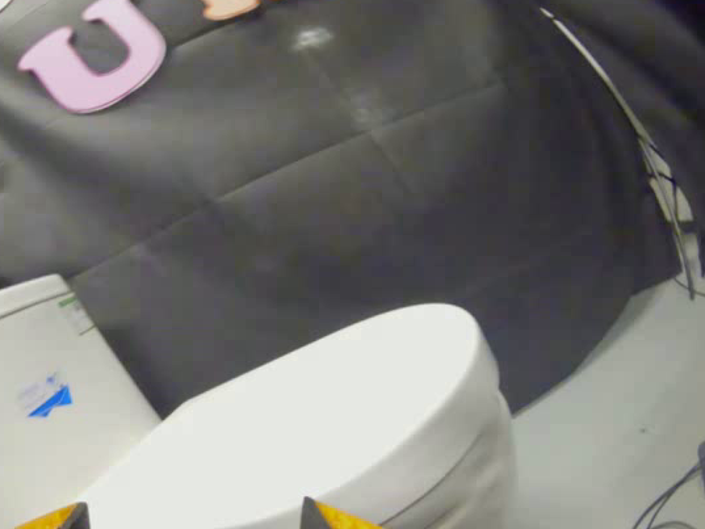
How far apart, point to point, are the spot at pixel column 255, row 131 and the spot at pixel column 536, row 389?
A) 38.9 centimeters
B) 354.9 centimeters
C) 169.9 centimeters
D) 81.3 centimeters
D
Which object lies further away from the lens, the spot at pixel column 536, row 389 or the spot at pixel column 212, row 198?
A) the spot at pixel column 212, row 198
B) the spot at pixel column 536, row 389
B
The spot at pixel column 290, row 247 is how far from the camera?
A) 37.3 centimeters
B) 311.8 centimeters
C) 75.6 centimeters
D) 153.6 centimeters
C
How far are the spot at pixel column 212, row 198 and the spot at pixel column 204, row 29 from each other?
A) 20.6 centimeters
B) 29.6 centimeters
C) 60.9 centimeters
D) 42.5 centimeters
D
